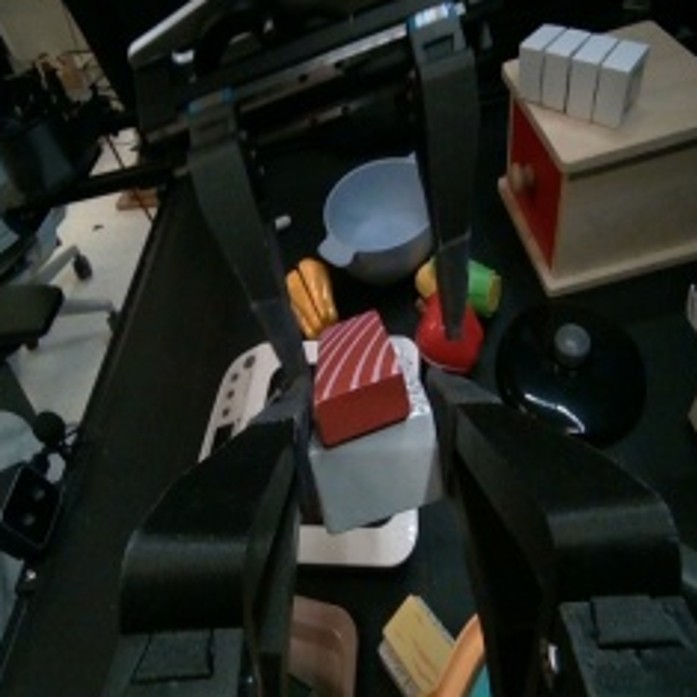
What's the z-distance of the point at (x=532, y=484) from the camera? 8.2 cm.
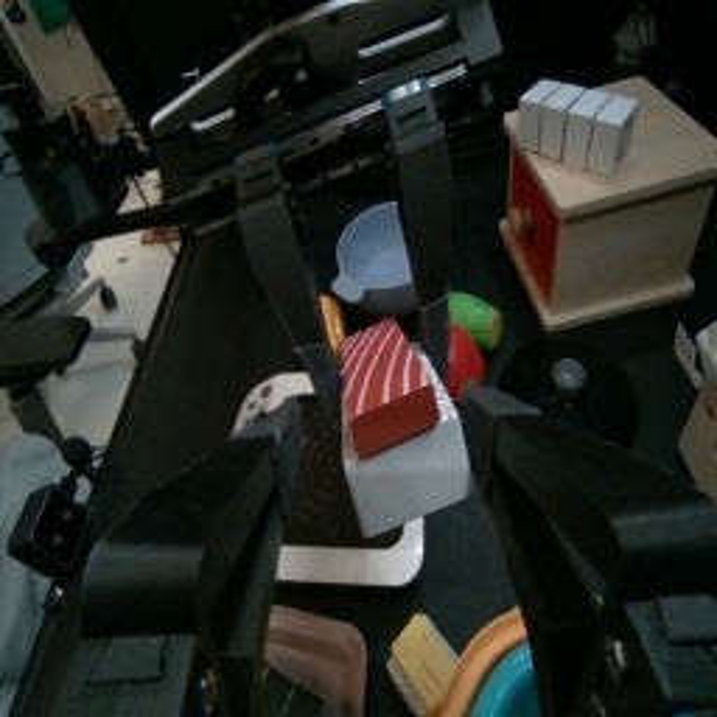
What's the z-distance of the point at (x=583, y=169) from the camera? 39.2 cm.
